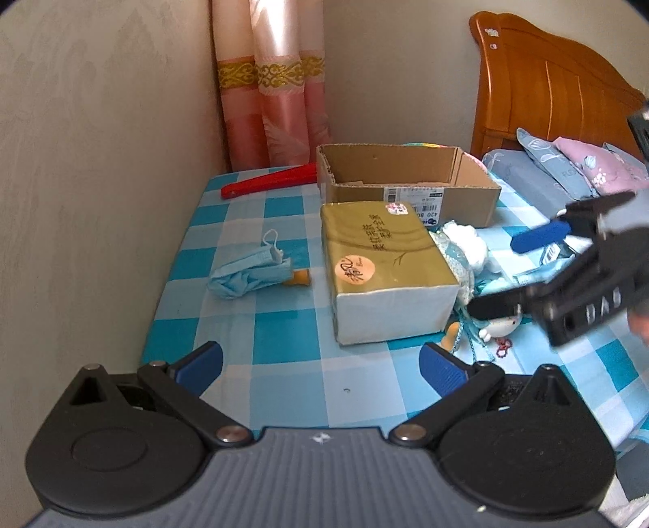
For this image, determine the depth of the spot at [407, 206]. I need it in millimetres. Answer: 297 millimetres or so.
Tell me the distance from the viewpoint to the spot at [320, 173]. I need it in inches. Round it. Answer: The camera is 16 inches from the spot at [320, 173].
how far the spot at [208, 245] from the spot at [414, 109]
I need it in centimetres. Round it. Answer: Just about 111 centimetres.
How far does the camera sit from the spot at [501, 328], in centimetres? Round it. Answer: Around 22 centimetres.
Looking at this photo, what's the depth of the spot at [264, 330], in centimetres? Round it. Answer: About 26 centimetres from the camera.
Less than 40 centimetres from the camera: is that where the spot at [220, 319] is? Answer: Yes
